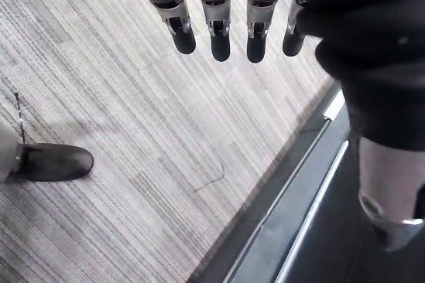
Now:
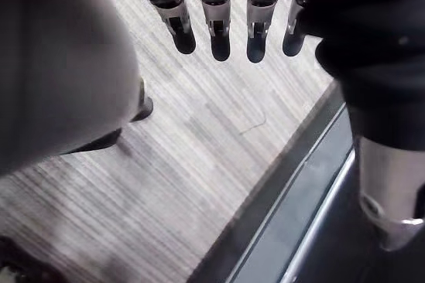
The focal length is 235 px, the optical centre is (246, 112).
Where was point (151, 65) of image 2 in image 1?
[99, 115]
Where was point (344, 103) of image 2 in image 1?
[302, 161]
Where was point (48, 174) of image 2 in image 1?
out of view
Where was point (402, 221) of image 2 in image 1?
on the gripper
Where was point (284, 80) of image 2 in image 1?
[245, 133]
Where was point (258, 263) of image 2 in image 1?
out of view
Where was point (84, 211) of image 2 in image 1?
out of view
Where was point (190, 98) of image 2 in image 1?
[140, 151]
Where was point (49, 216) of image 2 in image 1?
out of view
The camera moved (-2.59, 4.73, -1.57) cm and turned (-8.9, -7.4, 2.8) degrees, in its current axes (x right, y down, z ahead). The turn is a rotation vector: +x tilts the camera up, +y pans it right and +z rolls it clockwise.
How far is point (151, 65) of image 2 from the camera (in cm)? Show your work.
In image 1: (99, 115)
Lens distortion: small
Without the rotation = (99, 115) rotated by (8.9, 7.4, -2.8) degrees = (137, 85)
Parallax in y = 85 − 65 = 20 px
Pixels from centre = 85 − 112 = -27 px
Depth = (focal length × move down − pixels from centre × move ahead) ÷ parallax = (235 × 4.73 − (-27) × (-1.57)) ÷ 20 = (1111.55 − 42.39) ÷ 20 = 1069.16 ÷ 20 = 53.5 cm
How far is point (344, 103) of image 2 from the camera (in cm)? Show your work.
In image 1: (302, 161)
Lens distortion: small
Without the rotation = (302, 161) rotated by (8.9, 7.4, -2.8) degrees = (335, 121)
Parallax in y = 121 − 103 = 18 px
Pixels from centre = 121 − 112 = 9 px
Depth = (focal length × move down − pixels from centre × move ahead) ÷ parallax = (235 × 4.73 − 9 × (-1.57)) ÷ 18 = (1111.55 − (-14.13)) ÷ 18 = 1125.68 ÷ 18 = 62.5 cm
